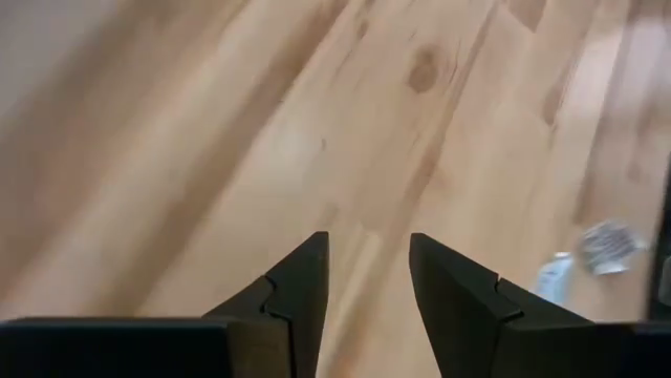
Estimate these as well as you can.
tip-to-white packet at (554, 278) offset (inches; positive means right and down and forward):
(+5.5, +3.2, +4.1)
